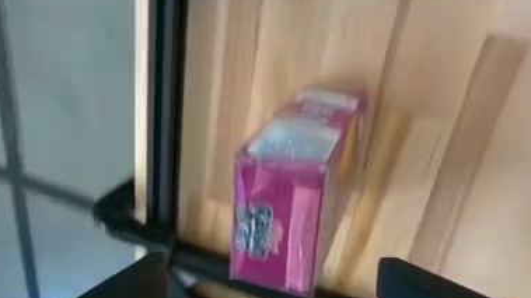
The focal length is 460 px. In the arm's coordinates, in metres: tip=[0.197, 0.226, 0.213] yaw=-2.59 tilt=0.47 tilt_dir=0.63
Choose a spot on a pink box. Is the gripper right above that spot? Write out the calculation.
Pink box: at (290, 190)
Going straight down, the gripper lands at: (400, 114)
Gap right in the picture: about -0.026 m
Gap up in the picture: about -0.011 m
Picture right, in the arm's axes = (cos(yaw), sin(yaw)) = (cos(-2.59), sin(-2.59)) = (-0.852, -0.524)
Picture up, in the arm's axes = (-sin(yaw), cos(yaw)) = (0.524, -0.852)
Move = gap right * picture right + gap up * picture up = -0.026 * (-0.852, -0.524) + (-0.011) * (0.524, -0.852) = (0.016, 0.023) m
Goal = tip + move = (0.197, 0.226) + (0.016, 0.023) = (0.213, 0.249) m
Length of the move = sqrt(0.016^2 + 0.023^2) = 0.028 m
Lined up (within 0.02 m)? 0.028 >= 0.02, so no
